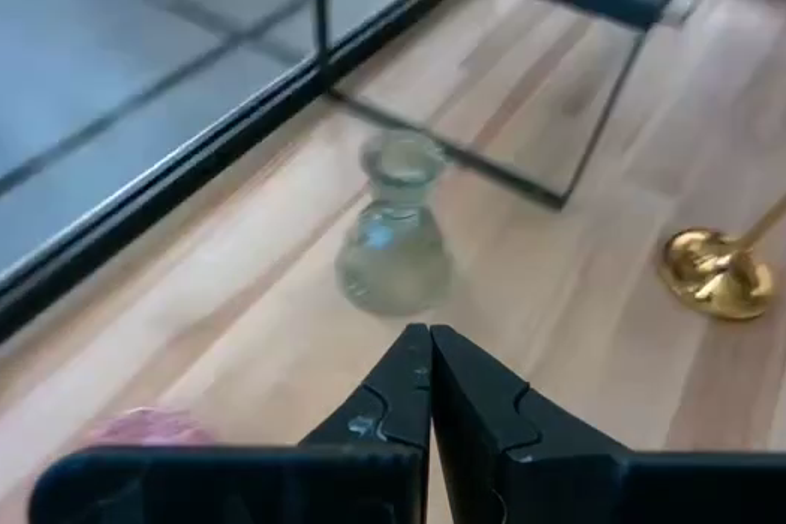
- How far should the hand move laterally to line up with the brass holder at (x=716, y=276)?
- Estimate: 18.9 centimeters to the right.
- How far is it, along the gripper's heading, from the fingertips to the brass holder?
- Around 17.7 centimeters forward.
